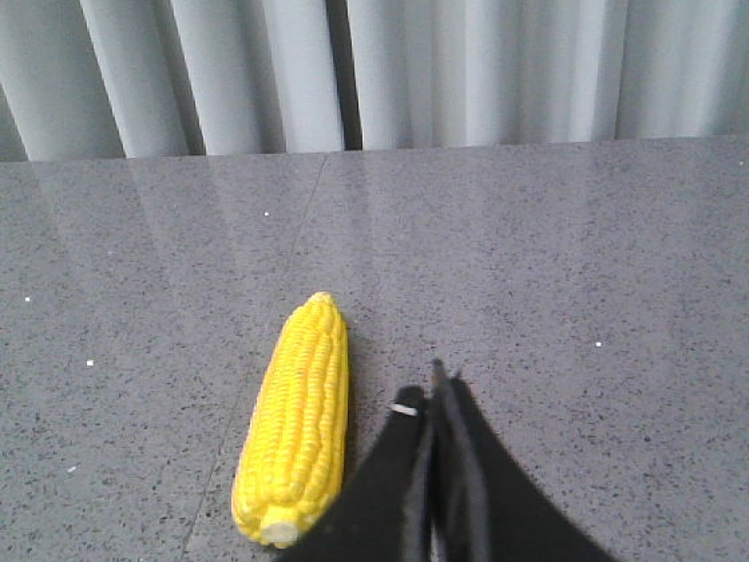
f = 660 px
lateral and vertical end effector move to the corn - 6.5 centimeters left / 12.3 centimeters down.
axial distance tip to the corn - 15.3 centimeters.
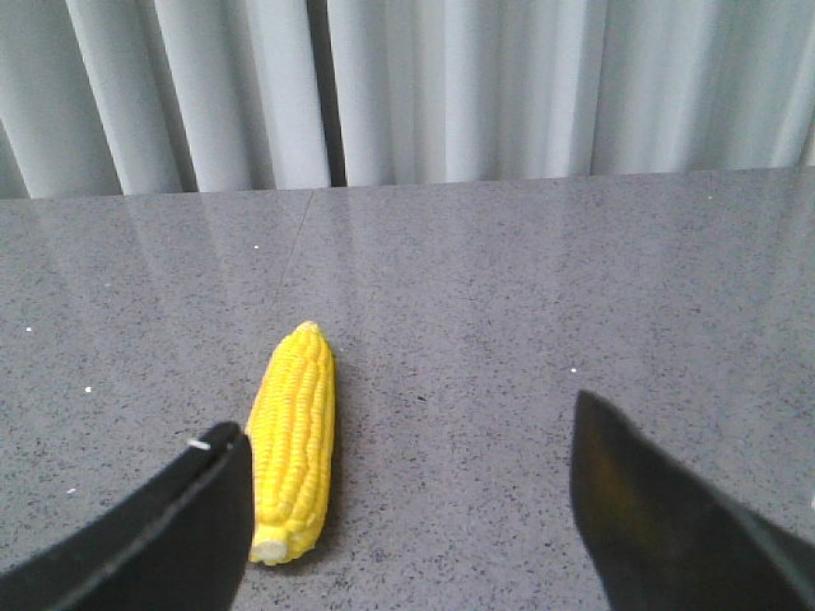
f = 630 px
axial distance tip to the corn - 18.3 centimeters.
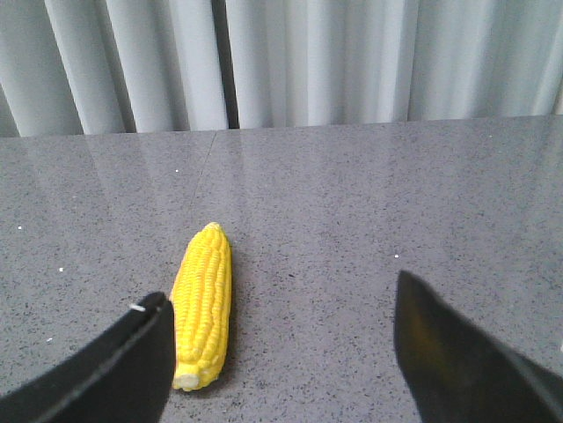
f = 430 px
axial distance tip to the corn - 18.3 centimeters.
